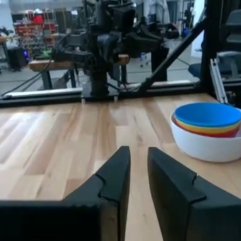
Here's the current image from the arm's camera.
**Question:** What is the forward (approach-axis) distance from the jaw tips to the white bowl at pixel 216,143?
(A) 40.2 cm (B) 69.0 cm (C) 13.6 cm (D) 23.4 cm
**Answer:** D

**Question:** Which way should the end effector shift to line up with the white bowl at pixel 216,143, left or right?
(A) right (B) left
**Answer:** A

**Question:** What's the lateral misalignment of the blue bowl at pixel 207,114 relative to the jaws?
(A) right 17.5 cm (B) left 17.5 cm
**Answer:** A

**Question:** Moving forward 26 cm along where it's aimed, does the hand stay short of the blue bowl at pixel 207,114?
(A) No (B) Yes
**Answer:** B

